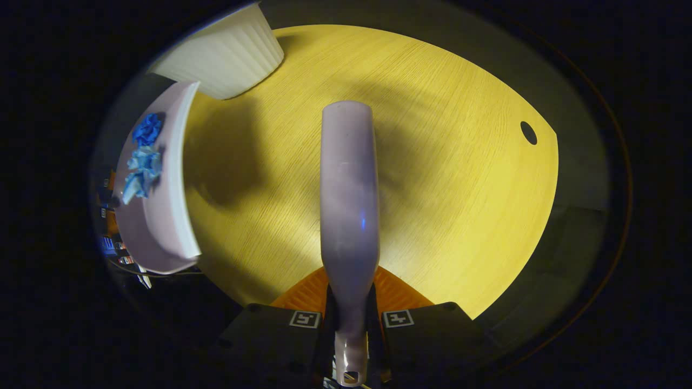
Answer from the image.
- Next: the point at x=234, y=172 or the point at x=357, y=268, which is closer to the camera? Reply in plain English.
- Comparing the point at x=234, y=172 and the point at x=357, y=268, the smaller distance from the camera belongs to the point at x=357, y=268.
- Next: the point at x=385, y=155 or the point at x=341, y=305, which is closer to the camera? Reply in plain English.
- Comparing the point at x=385, y=155 and the point at x=341, y=305, the smaller distance from the camera belongs to the point at x=341, y=305.
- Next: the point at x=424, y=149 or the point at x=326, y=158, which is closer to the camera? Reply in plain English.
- Comparing the point at x=424, y=149 and the point at x=326, y=158, the smaller distance from the camera belongs to the point at x=326, y=158.
